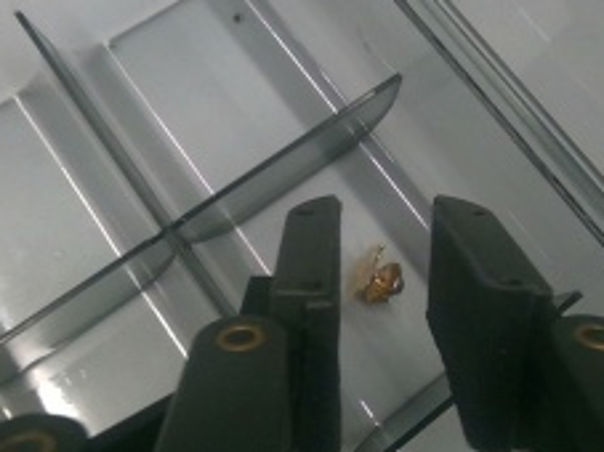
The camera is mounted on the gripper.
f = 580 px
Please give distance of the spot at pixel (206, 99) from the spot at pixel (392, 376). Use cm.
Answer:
approx 8.3 centimetres
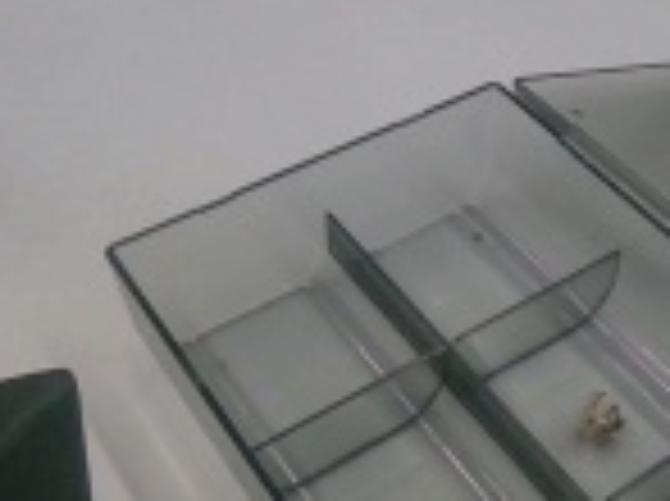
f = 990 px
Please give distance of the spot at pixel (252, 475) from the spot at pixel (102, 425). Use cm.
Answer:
approx 7.6 centimetres
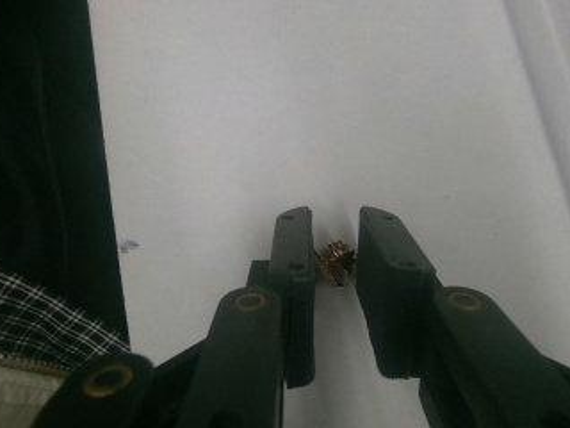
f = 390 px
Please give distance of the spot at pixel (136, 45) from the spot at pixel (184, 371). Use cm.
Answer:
approx 10.6 centimetres
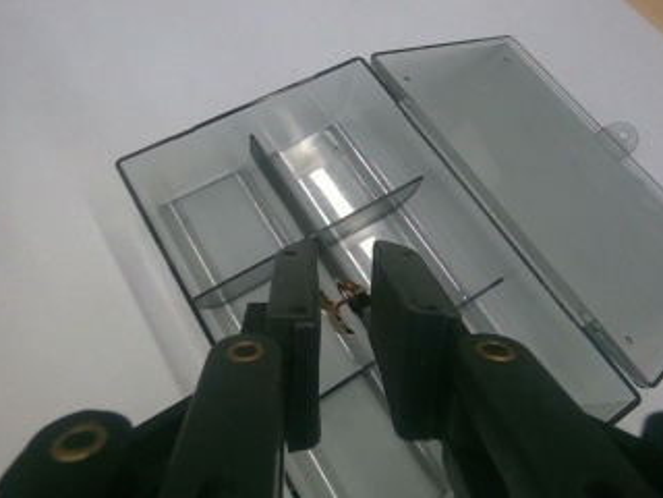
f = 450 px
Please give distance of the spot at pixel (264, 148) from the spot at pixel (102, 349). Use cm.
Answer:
approx 12.4 centimetres
